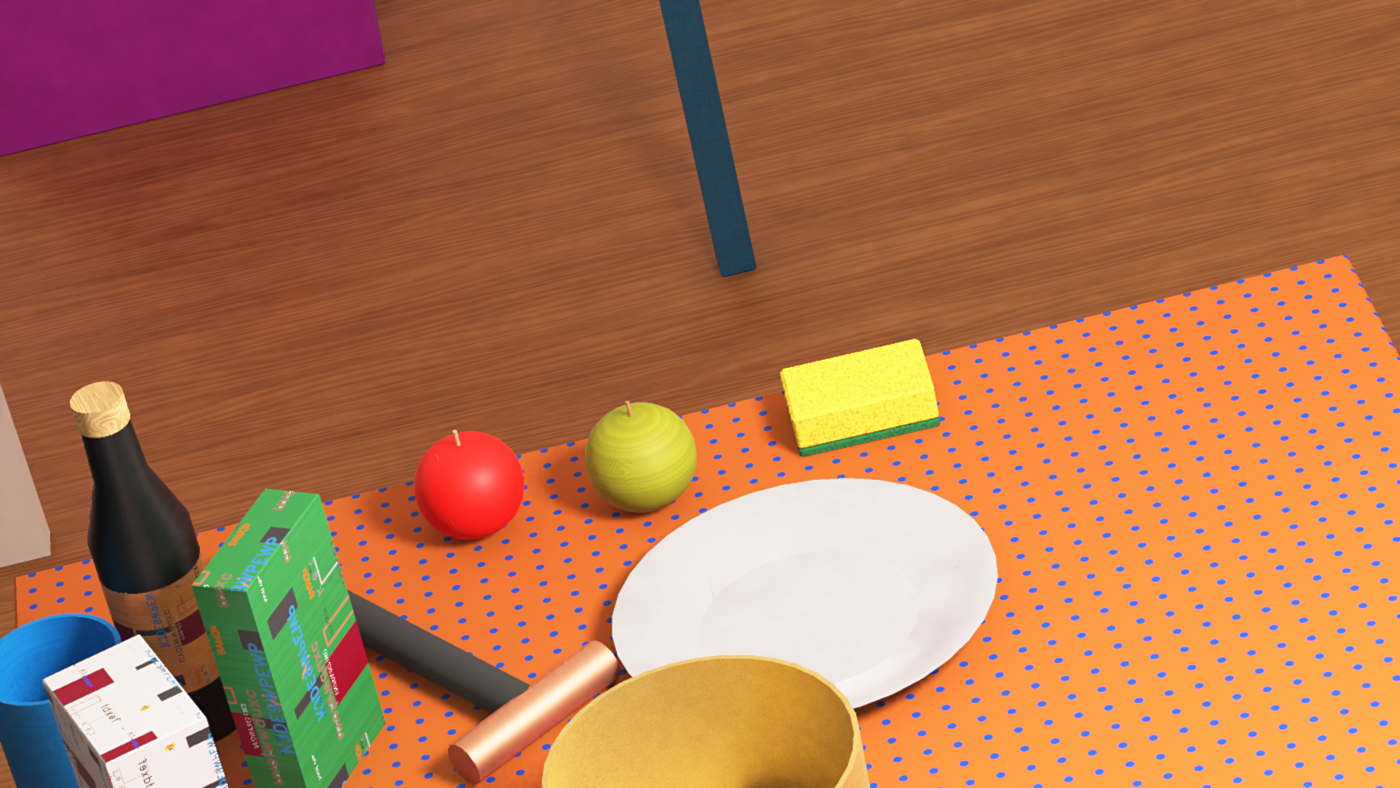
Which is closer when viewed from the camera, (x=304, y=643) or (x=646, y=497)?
(x=304, y=643)

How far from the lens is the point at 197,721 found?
2353mm

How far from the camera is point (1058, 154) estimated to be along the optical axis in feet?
15.06

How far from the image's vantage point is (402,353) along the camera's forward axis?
4.51 m

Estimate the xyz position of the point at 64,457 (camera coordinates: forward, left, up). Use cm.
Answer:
(447.4, 63.3, -6.3)

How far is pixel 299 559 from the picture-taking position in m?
2.48

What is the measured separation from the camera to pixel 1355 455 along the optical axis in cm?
262.8

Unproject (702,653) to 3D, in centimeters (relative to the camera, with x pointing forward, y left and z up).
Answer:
(258.3, -0.1, -14.9)

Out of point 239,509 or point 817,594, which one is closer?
point 817,594

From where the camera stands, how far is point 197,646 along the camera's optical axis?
257.2 centimetres

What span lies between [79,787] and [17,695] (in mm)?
129

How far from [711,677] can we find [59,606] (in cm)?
50.9

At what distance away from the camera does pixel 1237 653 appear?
249.9cm

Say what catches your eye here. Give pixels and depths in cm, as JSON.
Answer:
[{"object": "hammer", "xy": [488, 687], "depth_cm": 256.3}, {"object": "plate", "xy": [814, 585], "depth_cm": 261.6}]

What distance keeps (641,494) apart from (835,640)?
0.586 feet

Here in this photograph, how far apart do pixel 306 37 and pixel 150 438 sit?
26.43 inches

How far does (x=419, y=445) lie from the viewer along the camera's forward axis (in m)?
4.37
